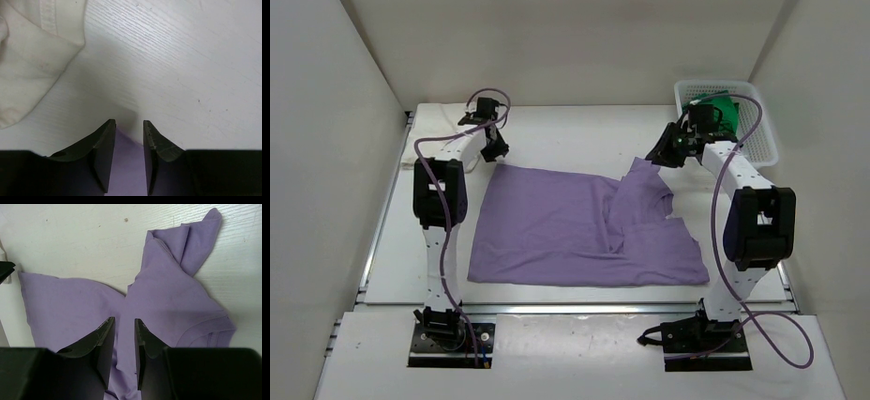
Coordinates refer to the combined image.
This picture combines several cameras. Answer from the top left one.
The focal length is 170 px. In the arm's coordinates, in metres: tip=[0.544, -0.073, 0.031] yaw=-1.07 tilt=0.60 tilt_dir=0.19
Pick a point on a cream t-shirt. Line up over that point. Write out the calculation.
Cream t-shirt: pixel (30, 55)
Going straight down, the gripper lands at: (125, 115)
Error right in the picture ≈ -0.072 m
Error up in the picture ≈ 0.058 m
Picture right, in the arm's axes = (cos(yaw), sin(yaw)) = (cos(-1.07), sin(-1.07)) = (0.480, -0.877)
Picture up, in the arm's axes = (-sin(yaw), cos(yaw)) = (0.877, 0.480)
Move = error right × picture right + error up × picture up = -0.072 × (0.480, -0.877) + 0.058 × (0.877, 0.480) = (0.016, 0.091) m
New position = tip + move = (0.544, -0.073) + (0.016, 0.091) = (0.560, 0.018) m
Distance to move = √(0.016² + 0.091²) = 0.092 m
Lined up before moving (within 0.02 m)? 0.092 ≥ 0.02, so no
